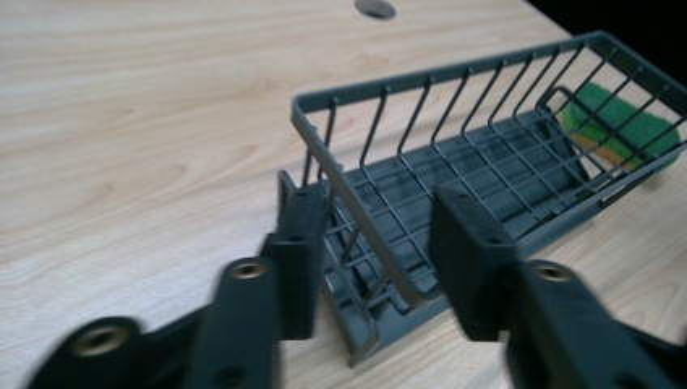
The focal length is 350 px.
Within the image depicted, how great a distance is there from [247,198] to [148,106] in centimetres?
10.8

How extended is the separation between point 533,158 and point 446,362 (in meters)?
0.164

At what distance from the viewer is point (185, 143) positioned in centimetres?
24.1

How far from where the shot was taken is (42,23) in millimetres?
280

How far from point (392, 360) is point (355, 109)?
0.194 metres

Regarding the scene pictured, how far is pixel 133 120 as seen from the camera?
24.4 cm

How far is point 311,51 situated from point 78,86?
189 millimetres

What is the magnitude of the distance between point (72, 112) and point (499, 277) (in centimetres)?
28.2

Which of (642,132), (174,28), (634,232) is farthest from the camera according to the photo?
(642,132)

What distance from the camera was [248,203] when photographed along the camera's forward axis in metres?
0.224

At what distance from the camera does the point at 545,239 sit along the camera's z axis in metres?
0.257

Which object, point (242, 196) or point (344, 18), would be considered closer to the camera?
point (242, 196)

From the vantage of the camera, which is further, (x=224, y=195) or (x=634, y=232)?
(x=634, y=232)

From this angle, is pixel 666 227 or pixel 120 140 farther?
pixel 666 227

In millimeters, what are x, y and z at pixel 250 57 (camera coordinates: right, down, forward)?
(-80, -120, 307)

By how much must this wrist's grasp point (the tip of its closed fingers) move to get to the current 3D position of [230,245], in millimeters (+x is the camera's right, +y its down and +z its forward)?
(-76, 24, 94)

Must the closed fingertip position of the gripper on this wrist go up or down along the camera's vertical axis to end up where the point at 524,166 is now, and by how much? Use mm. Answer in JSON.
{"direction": "up", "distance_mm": 27}

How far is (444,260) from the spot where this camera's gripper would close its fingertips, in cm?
3.3

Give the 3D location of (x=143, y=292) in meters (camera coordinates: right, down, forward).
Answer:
(-0.104, 0.052, 0.182)

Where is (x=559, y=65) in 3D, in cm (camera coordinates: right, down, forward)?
(25.8, -15.2, 41.2)

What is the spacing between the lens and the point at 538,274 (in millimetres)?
67

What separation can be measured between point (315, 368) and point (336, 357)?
0.012 m

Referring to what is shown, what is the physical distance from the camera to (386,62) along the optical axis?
34.4cm

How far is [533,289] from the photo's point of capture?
6.3cm

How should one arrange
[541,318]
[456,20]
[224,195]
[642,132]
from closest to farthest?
1. [541,318]
2. [224,195]
3. [642,132]
4. [456,20]

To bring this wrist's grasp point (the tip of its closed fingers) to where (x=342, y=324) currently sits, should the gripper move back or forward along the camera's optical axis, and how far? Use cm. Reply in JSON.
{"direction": "forward", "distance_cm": 7.8}

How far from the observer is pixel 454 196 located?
88mm
